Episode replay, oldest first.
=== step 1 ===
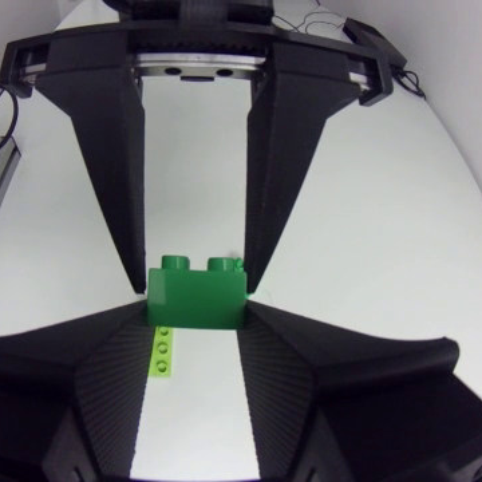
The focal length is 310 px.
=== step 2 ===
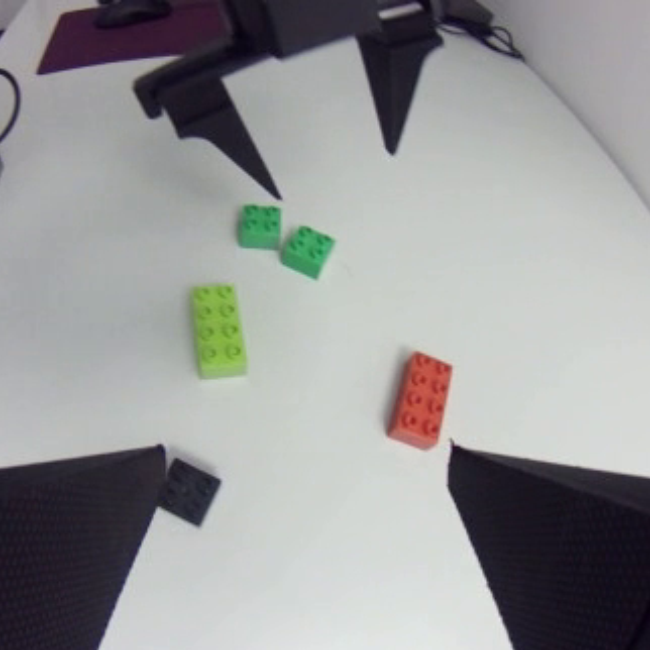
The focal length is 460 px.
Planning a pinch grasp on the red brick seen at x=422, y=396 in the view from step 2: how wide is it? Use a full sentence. Side to side, the width of the red brick seen at x=422, y=396 in the view from step 2 is about 3.7cm.
